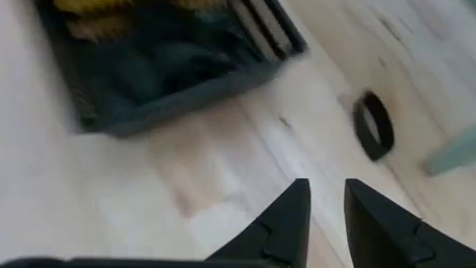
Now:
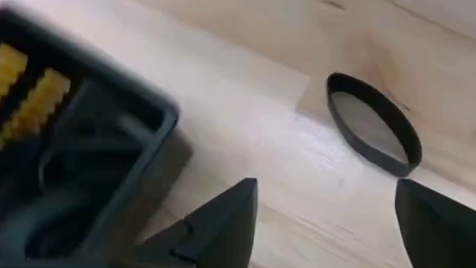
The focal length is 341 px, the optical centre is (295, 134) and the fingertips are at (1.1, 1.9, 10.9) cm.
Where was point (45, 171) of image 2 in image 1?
[209, 35]
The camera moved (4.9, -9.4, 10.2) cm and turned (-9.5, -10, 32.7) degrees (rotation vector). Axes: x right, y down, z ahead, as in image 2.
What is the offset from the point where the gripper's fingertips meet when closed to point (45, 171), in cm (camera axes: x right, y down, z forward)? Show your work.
In image 1: (209, 35)
Lens distortion: small
Corrected for the turn = (209, 35) rotated by (9.5, 10, -32.7) degrees = (209, 27)
Shift in x = 209 - 45 = 164 px
Pixels from centre = 209 - 295 = -86 px
Depth = (focal length · move right - pixels from centre · move ahead) / shift = (341 · 4.9 - (-86) · 10.2) / 164 = (1670.9 - (-877.2)) / 164 = 2548.1 / 164 = 15.5 cm
Right of the camera = (x - centre x) · depth / focal length = (45 - 295) · 15.5 / 341 = -11.4 cm
Down from the camera = (y - centre y) · depth / focal length = (171 - 134) · 15.5 / 341 = 1.7 cm
From the fingertips = (right, down, depth) - fingertips = (-11.4, 1.7, 15.5) - (1.1, 1.9, 10.9) = (-12.5, -0.2, 4.6) cm
Between the fingers? no
